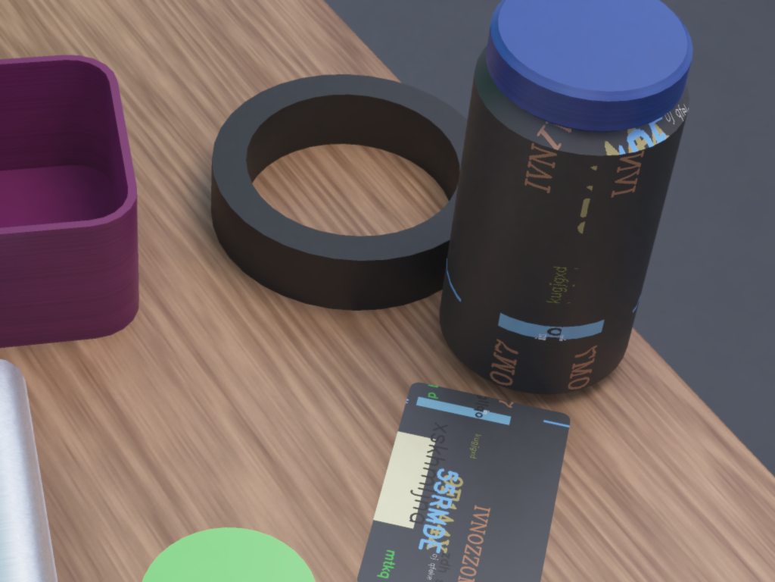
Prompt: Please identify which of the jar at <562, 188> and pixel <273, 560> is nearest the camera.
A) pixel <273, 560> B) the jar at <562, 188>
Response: A) pixel <273, 560>

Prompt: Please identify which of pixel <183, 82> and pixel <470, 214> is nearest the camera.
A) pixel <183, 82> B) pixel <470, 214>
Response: B) pixel <470, 214>

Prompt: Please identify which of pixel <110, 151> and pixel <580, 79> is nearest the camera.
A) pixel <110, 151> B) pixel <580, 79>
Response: B) pixel <580, 79>

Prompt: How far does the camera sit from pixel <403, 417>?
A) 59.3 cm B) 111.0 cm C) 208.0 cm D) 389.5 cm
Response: A) 59.3 cm

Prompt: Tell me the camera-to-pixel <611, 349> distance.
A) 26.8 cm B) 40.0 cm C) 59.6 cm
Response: C) 59.6 cm

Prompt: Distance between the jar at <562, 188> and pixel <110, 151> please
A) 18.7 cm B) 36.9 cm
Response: A) 18.7 cm

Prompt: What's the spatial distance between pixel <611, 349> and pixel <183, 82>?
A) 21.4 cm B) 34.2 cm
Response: A) 21.4 cm

